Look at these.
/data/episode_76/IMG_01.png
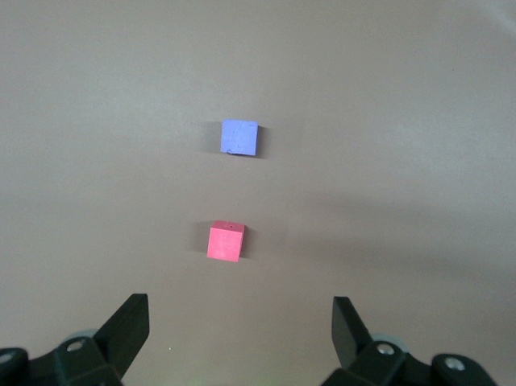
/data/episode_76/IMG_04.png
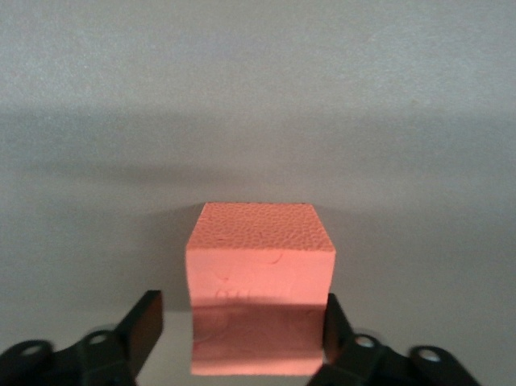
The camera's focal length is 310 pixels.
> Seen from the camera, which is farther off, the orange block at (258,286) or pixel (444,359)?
The farther one is the orange block at (258,286).
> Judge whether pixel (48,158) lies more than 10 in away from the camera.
Nope.
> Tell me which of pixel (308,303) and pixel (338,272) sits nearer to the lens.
Pixel (308,303) is closest.
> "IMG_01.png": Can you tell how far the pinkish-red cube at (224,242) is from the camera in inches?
Around 22.8 in.
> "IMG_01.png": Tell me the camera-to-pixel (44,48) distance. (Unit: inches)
Looks like 23.3 in.
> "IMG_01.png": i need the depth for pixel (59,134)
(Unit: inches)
I'd estimate 24.2 in.
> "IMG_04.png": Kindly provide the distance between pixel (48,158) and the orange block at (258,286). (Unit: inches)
roughly 5.2 in
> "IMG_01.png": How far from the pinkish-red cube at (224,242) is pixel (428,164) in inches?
They're about 16.7 in apart.
